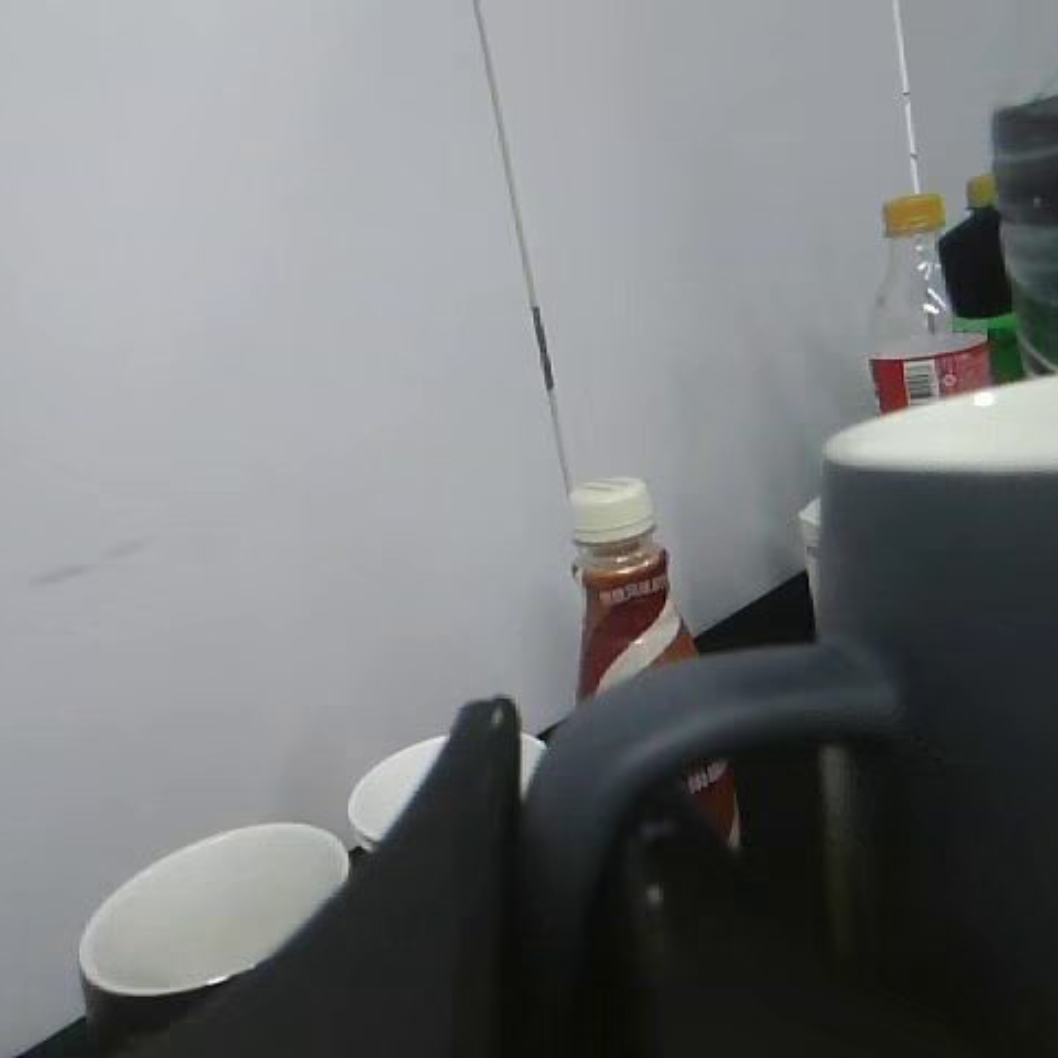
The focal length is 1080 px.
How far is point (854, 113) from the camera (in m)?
0.780
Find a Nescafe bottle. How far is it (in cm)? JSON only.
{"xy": [633, 633], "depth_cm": 40.1}
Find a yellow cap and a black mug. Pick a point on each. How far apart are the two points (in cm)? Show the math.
Yellow cap: at (915, 214), depth ~ 59.3 cm
Black mug: at (210, 909), depth ~ 36.2 cm
Difference in the image plane ~ 42.8 cm
Depth difference = 59.3 - 36.2 = 23.1 cm
Straight-line distance = sqrt(difference in the image plane**2 + depth difference**2) = sqrt(42.8**2 + 23.1**2) = 48.6 cm
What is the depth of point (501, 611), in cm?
57.8
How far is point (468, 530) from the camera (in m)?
0.561
